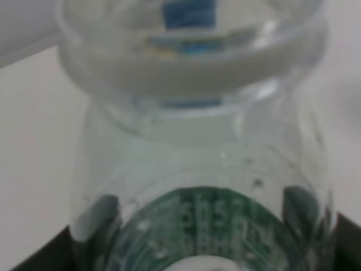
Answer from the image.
Tell me which of the surface at [23, 205] and the surface at [11, 10] is more distant from the lens.
The surface at [11, 10].

Determine whether the surface at [338, 177] is located at a distance greater than 10 inches from the camera. Answer yes or no.
No.

Work out how far the surface at [349, 88] is from the camera's viewpoint. Roughly is fine.
Roughly 9 inches.

Say the depth of the surface at [63, 91]. Roughly is fine.
Roughly 10 inches.

